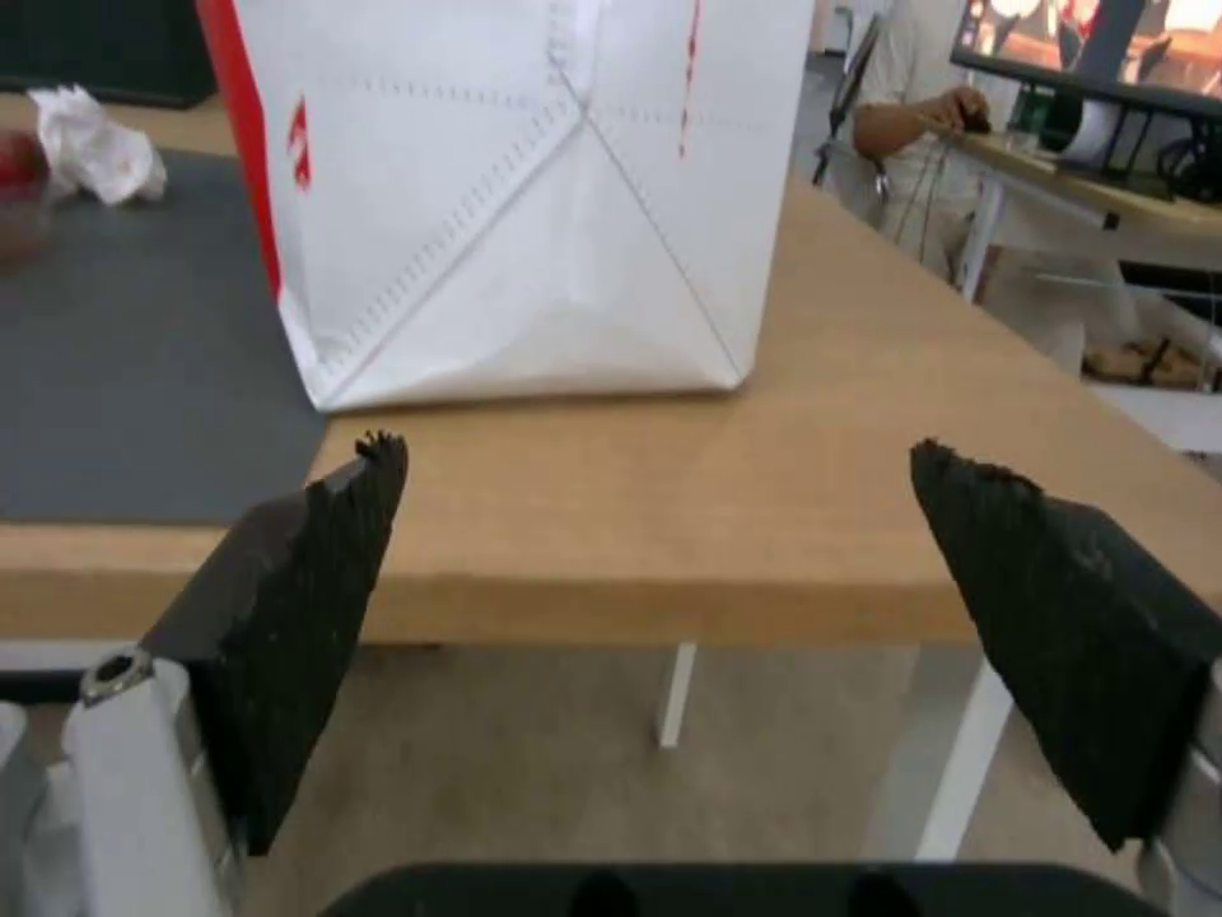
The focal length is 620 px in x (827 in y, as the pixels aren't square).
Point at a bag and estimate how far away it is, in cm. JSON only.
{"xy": [509, 192], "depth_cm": 23.9}
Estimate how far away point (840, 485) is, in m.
0.262
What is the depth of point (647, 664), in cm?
128.6
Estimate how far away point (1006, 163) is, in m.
1.236
